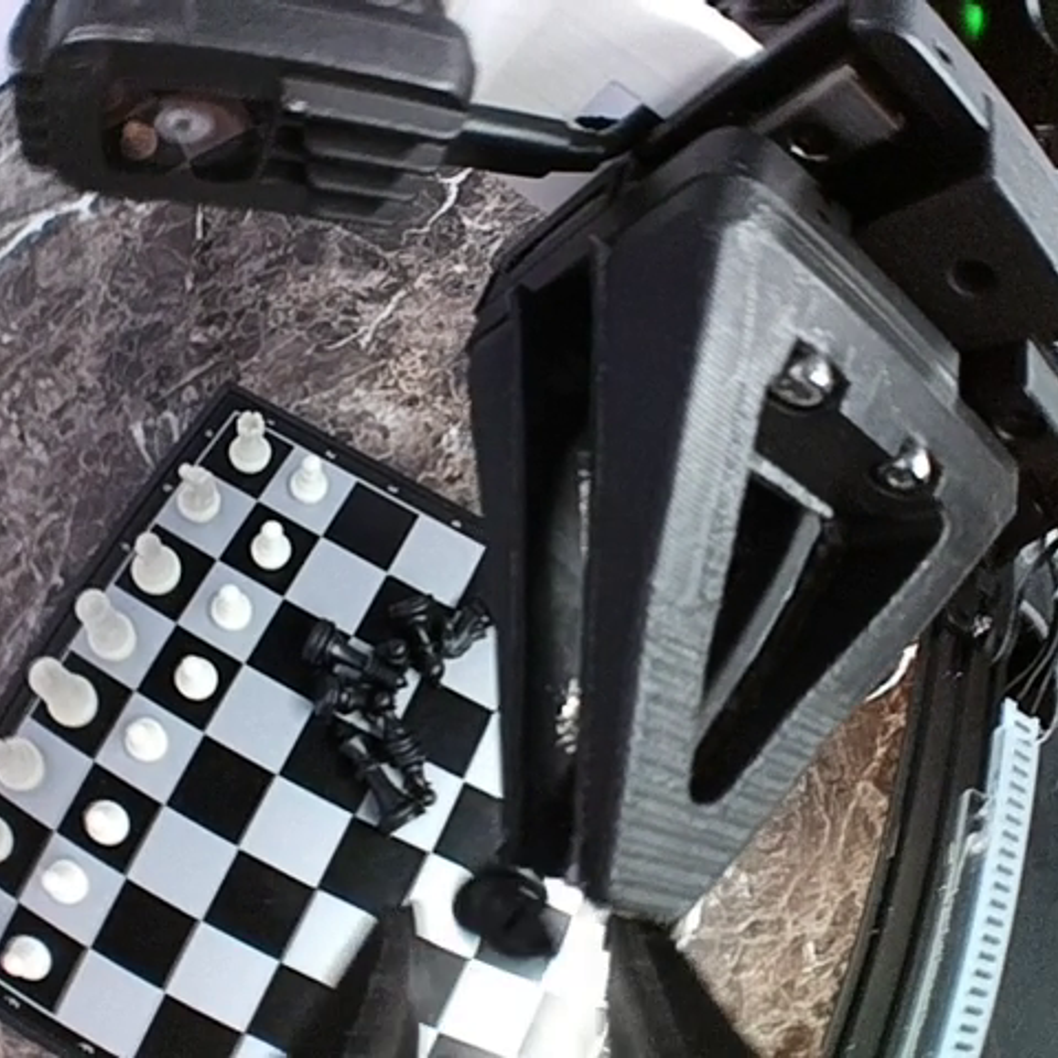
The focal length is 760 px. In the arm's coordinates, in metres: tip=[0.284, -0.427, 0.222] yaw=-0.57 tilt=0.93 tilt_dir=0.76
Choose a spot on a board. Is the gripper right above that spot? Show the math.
Board: pixel (219, 924)
Where the gripper would land: (351, 903)
Gap right in the picture ≈ -0.050 m
Gap up in the picture ≈ -0.012 m
Picture right, in the arm's axes = (cos(yaw), sin(yaw)) = (cos(-0.57), sin(-0.57)) = (0.842, -0.540)
Picture up, in the arm's axes = (-sin(yaw), cos(yaw)) = (0.540, 0.842)
Move = gap right · picture right + gap up · picture up = -0.050 · (0.842, -0.540) + (-0.012) · (0.540, 0.842) = (-0.049, 0.017) m
New position = tip + move = (0.284, -0.427) + (-0.049, 0.017) = (0.235, -0.410) m
Length of the move = √((-0.049)² + 0.017²) = 0.052 m
Lined up (within 0.02 m)? 0.052 ≥ 0.02, so no
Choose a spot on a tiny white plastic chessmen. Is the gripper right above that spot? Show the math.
Tiny white plastic chessmen: pixel (155, 567)
Where the gripper would land: (351, 903)
Gap right in the picture ≈ -0.085 m
Gap up in the picture ≈ 0.118 m
Picture right, in the arm's axes = (cos(yaw), sin(yaw)) = (cos(-0.57), sin(-0.57)) = (0.842, -0.540)
Picture up, in the arm's axes = (-sin(yaw), cos(yaw)) = (0.540, 0.842)
Move = gap right · picture right + gap up · picture up = -0.085 · (0.842, -0.540) + 0.118 · (0.540, 0.842) = (-0.008, 0.145) m
New position = tip + move = (0.284, -0.427) + (-0.008, 0.145) = (0.276, -0.282) m
Length of the move = √((-0.008)² + 0.145²) = 0.145 m
Lined up (within 0.02 m)? 0.145 ≥ 0.02, so no
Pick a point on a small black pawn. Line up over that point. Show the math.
Small black pawn: pixel (327, 644)
Where the gripper would land: (351, 903)
Gap right in the picture ≈ -0.016 m
Gap up in the picture ≈ 0.094 m
Picture right, in the arm's axes = (cos(yaw), sin(yaw)) = (cos(-0.57), sin(-0.57)) = (0.842, -0.540)
Picture up, in the arm's axes = (-sin(yaw), cos(yaw)) = (0.540, 0.842)
Move = gap right · picture right + gap up · picture up = -0.016 · (0.842, -0.540) + 0.094 · (0.540, 0.842) = (0.037, 0.088) m
New position = tip + move = (0.284, -0.427) + (0.037, 0.088) = (0.321, -0.339) m
Length of the move = √(0.037² + 0.088²) = 0.095 m
Lined up before moving (within 0.02 m)? 0.095 ≥ 0.02, so no
